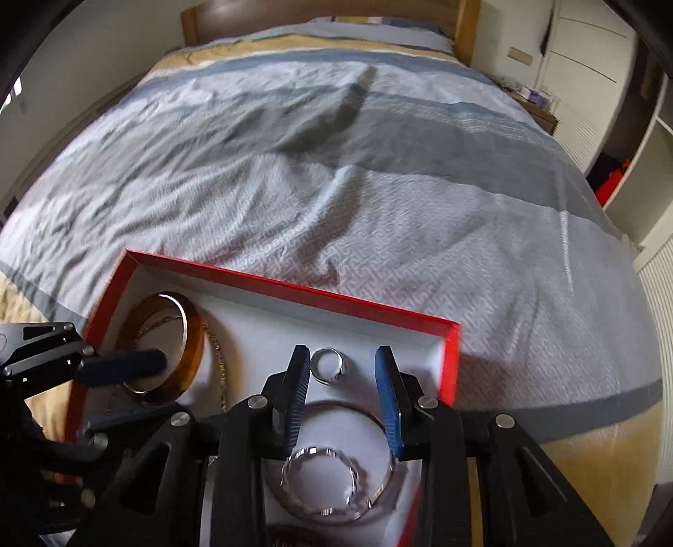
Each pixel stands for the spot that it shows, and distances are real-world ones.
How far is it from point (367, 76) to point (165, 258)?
506 millimetres

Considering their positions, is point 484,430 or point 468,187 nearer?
point 484,430

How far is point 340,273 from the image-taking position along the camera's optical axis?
153mm

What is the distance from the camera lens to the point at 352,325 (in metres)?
0.127

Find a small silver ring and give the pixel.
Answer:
[330, 365]

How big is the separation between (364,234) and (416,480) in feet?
0.484

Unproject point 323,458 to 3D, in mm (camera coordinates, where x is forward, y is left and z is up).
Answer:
(108, 9, -85)

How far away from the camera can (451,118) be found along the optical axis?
0.283 m

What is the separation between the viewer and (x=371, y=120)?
0.868 feet

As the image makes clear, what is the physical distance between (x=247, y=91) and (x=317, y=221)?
0.413 meters

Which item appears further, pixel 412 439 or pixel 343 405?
pixel 343 405

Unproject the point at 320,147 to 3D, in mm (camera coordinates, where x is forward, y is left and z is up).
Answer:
(223, 21, 133)

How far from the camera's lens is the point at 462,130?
0.263 m

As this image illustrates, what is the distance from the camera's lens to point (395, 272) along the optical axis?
0.498ft

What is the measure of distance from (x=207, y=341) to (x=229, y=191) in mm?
125

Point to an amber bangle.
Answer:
(192,336)

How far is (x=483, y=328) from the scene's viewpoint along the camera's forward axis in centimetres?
13.1

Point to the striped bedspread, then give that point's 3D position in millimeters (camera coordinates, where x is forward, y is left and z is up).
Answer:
(337,168), at (205, 5, 101)

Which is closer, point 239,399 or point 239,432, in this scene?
point 239,432

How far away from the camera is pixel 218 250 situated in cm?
16.4
